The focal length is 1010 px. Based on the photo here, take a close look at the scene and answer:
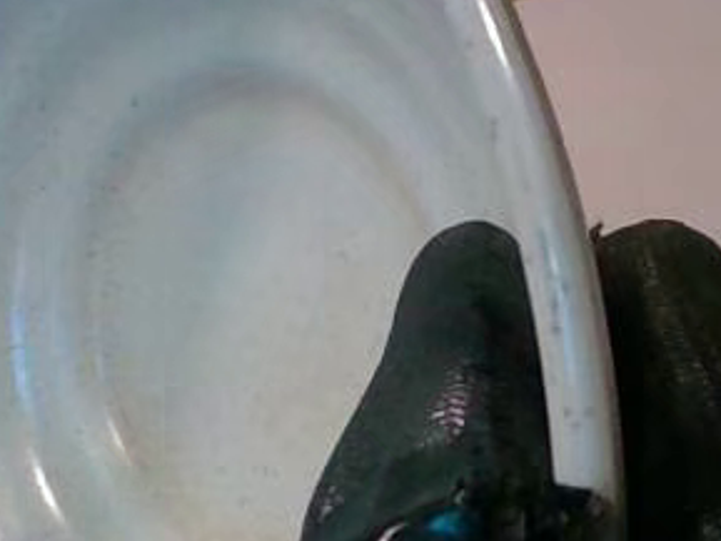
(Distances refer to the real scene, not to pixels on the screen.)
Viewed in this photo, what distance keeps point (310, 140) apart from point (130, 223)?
35 millimetres

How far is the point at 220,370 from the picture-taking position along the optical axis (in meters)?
0.142

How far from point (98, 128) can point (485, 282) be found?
0.291 feet

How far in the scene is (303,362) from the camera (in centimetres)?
13.3

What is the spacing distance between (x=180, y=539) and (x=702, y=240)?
97 mm

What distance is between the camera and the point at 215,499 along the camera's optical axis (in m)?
0.147

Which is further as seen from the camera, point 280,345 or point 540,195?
point 280,345

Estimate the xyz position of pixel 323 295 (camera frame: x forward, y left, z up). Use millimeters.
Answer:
(129, 4, -3)

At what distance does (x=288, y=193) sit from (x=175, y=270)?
0.93 inches

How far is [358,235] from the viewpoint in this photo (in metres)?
0.123

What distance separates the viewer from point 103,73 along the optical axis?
0.463 ft

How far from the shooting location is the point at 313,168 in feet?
0.414

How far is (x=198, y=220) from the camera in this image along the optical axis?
14.0 centimetres

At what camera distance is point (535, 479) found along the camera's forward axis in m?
0.061

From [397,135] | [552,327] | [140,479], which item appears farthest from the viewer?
[140,479]

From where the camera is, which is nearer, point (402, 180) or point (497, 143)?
point (497, 143)

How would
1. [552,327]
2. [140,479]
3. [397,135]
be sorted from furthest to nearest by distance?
[140,479] → [397,135] → [552,327]

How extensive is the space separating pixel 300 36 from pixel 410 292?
0.054 metres

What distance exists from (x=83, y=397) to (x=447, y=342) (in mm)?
100

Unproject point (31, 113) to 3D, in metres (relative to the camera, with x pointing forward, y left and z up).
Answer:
(0.148, 0.046, 0.022)

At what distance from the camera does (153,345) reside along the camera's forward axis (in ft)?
0.488

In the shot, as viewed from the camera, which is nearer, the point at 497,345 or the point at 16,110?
the point at 497,345

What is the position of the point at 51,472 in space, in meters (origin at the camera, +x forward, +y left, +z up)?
(0.158, 0.044, -0.029)
